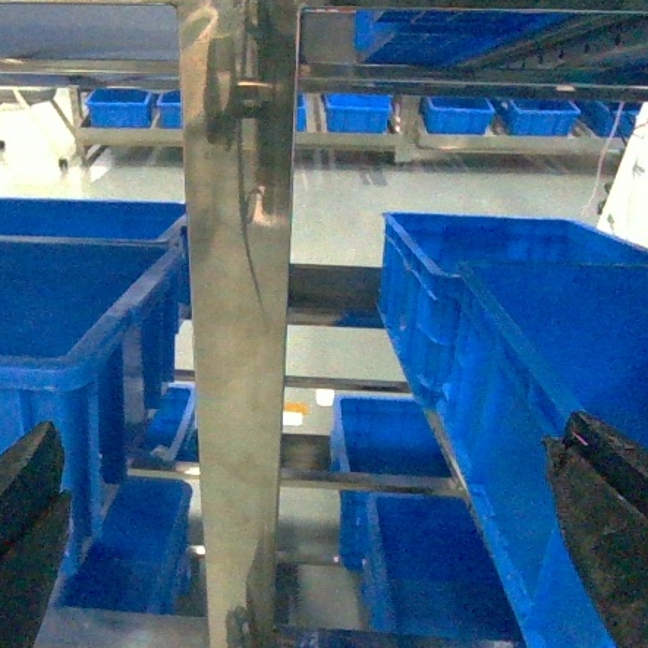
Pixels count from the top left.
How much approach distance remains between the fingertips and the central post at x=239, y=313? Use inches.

4.6 inches

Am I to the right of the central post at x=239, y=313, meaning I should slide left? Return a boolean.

True

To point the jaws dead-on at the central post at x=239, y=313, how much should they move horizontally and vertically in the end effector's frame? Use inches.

Left by 0.6 inches, down by 1.8 inches

